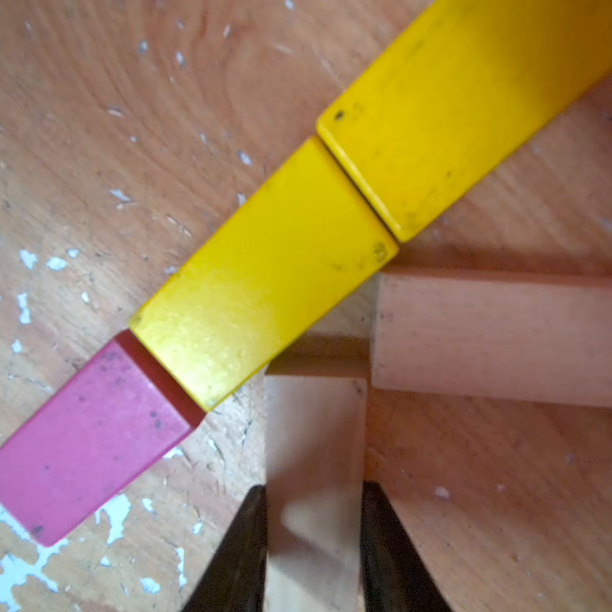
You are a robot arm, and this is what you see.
To bring the fingertips to the wooden block at pixel (306, 241), the gripper must move 0 cm to the left, 7 cm up and 1 cm forward.
The red block at pixel (122, 413) lies roughly 6 cm from the fingertips.
Relative to where the gripper currently aims, the plain wood block at pixel (313, 389) lies 0 cm to the left and 3 cm up.
The camera is separated from the plain wood block at pixel (313, 389) by 8 cm.
